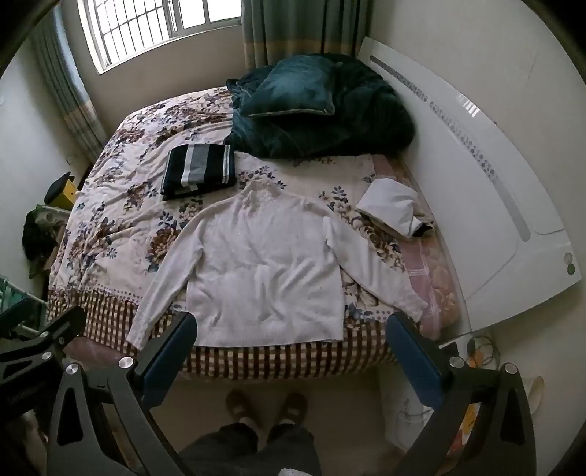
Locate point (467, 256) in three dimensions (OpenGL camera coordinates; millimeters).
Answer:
(655, -36, -659)

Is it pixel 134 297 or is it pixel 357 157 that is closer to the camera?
pixel 134 297

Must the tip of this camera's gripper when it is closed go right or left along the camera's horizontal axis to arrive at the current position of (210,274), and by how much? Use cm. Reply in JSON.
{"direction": "left", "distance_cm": 26.1}

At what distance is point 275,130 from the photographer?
861 mm

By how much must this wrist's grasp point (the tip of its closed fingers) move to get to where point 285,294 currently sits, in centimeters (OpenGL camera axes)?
(-2.5, -10.5, -52.2)

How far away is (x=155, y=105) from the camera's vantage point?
1.319 meters

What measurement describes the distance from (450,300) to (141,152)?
1.679 m

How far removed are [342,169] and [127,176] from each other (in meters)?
1.098

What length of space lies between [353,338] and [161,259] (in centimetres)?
69.0

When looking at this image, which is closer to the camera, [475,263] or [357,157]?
[475,263]

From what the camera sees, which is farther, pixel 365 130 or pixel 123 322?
pixel 365 130

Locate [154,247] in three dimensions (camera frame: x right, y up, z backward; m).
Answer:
(-0.517, -0.003, -0.729)

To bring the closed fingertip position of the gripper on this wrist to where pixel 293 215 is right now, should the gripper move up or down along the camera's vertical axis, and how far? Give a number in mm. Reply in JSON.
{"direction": "up", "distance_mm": 145}

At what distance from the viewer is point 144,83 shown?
1.296 meters

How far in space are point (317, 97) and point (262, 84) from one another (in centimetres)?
33.6

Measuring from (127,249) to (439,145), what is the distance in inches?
53.73

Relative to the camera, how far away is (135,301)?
0.619 meters

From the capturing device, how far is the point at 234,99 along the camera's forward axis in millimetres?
1137

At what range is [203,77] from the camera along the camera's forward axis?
4.681 feet

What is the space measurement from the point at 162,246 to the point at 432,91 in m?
1.335

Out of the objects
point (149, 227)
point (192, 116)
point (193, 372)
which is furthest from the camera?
point (192, 116)

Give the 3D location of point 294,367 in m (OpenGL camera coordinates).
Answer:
(0.004, -0.347, -0.582)

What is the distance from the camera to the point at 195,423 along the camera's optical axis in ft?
2.594

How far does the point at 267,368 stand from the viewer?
1.884 feet

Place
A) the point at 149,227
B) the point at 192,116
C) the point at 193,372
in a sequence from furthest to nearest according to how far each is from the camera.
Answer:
the point at 192,116
the point at 149,227
the point at 193,372

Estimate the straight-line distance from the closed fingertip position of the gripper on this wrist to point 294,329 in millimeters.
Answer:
515

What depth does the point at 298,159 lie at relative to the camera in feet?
3.135
